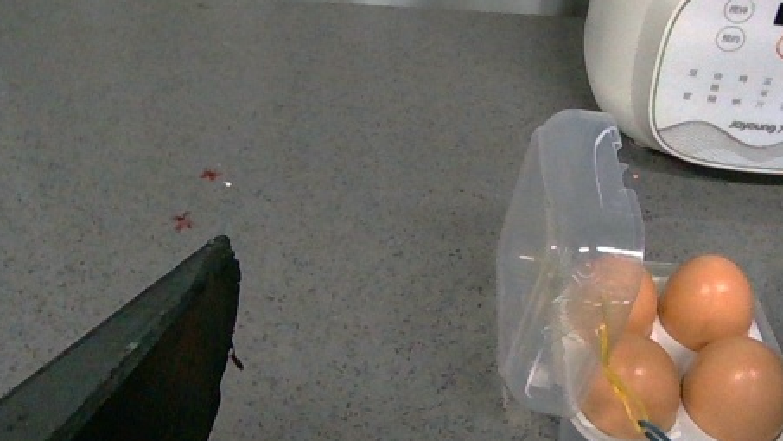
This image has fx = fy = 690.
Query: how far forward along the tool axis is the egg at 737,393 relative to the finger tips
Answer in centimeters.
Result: 10.5
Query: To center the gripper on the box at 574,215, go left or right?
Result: right
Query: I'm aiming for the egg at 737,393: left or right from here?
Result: right
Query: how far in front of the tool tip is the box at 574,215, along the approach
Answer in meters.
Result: 0.114
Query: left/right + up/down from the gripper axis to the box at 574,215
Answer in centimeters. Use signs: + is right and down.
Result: [3.2, 8.0]
